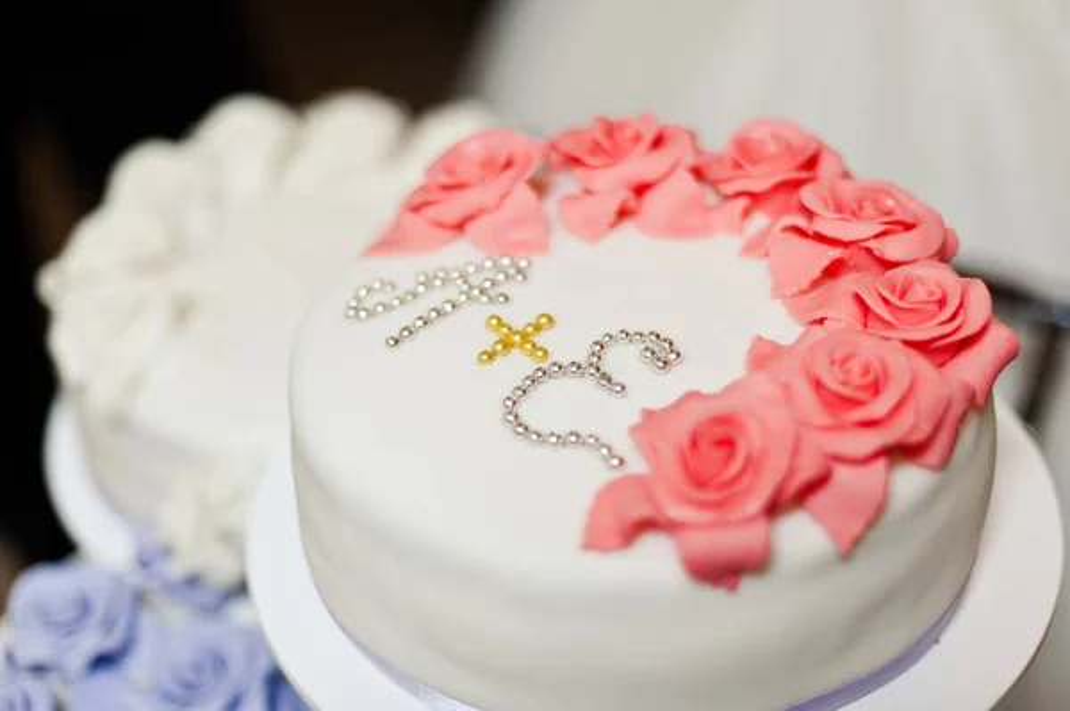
Estimate the large pink rose at pixel (x=712, y=480)'s real width, not how big it looks in the image. I need it in cm.
Something like 7.0 cm.
